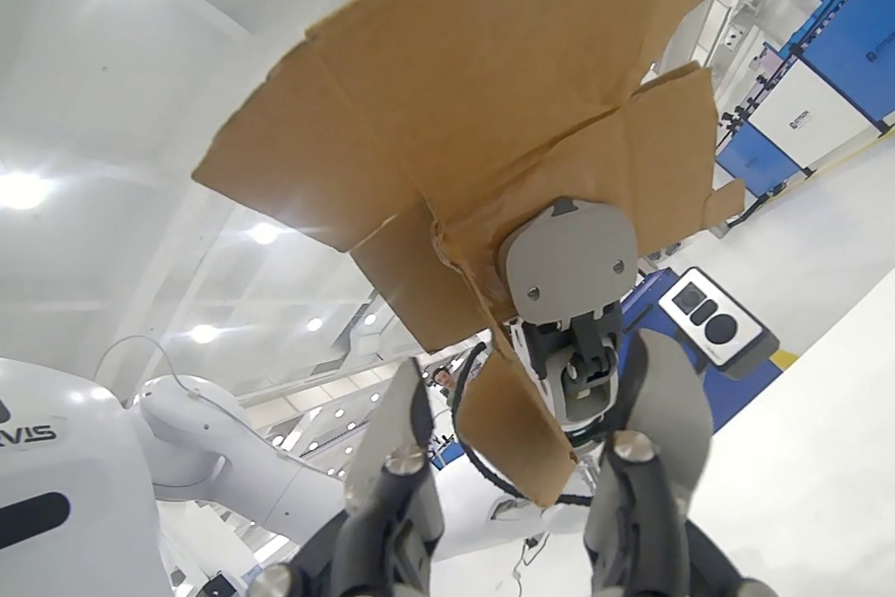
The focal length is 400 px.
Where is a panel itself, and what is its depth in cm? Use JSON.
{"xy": [802, 116], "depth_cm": 372.4}
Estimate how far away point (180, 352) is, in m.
4.256
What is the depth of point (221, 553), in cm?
363.2
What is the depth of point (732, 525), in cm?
44.4
